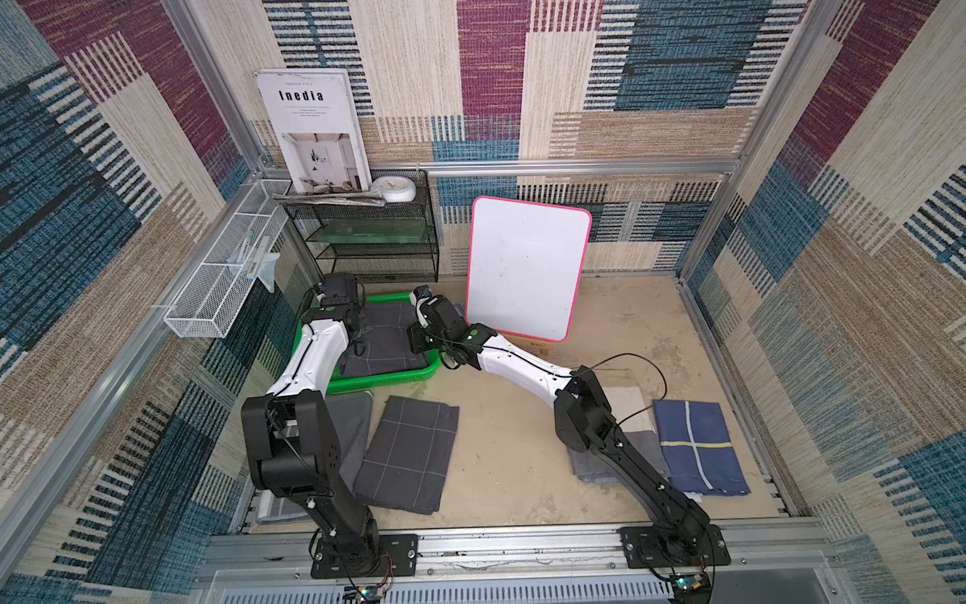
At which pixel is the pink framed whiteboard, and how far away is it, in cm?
(543, 267), 95.4 cm
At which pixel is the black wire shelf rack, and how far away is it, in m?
(394, 241), 0.953 m
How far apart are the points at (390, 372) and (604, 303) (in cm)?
66.5
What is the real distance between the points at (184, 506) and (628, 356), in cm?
85.2
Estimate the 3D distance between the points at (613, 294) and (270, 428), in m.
0.991
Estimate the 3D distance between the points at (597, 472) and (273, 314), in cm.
89.6
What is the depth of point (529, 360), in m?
0.677
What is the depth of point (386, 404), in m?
0.947
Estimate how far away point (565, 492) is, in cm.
82.6
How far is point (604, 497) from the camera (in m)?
0.821
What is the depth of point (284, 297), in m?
1.070
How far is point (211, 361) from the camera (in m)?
0.785
